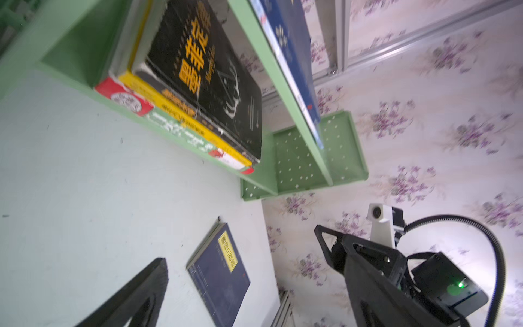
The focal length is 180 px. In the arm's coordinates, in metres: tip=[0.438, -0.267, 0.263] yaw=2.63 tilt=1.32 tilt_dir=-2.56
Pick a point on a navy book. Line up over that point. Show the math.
Navy book: at (215, 267)
Spot straight below the gripper: (49, 281)
Gap right in the picture: about 0.265 m
Gap up in the picture: about 0.030 m
Picture right, in the arm's axes = (cos(yaw), sin(yaw)) = (cos(2.63), sin(2.63)) = (-0.872, 0.490)
Picture up, in the arm's axes = (-sin(yaw), cos(yaw)) = (-0.490, -0.872)
Move = gap right * picture right + gap up * picture up = 0.265 * (-0.872, 0.490) + 0.030 * (-0.490, -0.872) = (-0.246, 0.104) m
Target = tip + move = (0.438, -0.267) + (-0.246, 0.104) = (0.192, -0.163) m
Distance to move = sqrt((-0.246)^2 + 0.104^2) = 0.267 m
Lined up before the move (within 0.02 m)? 0.267 >= 0.02, so no
